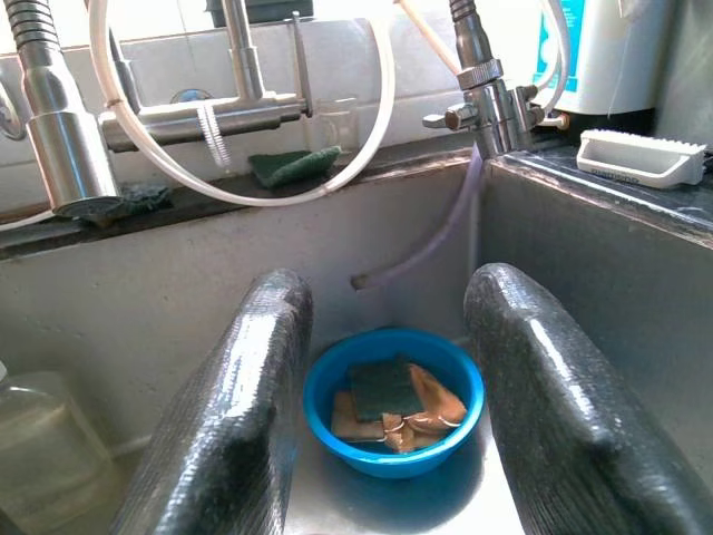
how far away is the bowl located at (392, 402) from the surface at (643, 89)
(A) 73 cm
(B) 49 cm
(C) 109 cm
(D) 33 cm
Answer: (D) 33 cm
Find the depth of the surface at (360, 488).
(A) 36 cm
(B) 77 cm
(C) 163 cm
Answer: (A) 36 cm
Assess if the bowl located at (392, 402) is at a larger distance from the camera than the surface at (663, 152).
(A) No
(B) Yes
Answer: (B) Yes
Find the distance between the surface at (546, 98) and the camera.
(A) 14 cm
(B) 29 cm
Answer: (B) 29 cm
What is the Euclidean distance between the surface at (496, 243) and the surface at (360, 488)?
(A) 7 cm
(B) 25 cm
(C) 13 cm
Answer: (B) 25 cm
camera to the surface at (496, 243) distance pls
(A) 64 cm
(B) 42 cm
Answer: (B) 42 cm
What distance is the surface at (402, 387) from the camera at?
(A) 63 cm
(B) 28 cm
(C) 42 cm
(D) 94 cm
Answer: (C) 42 cm
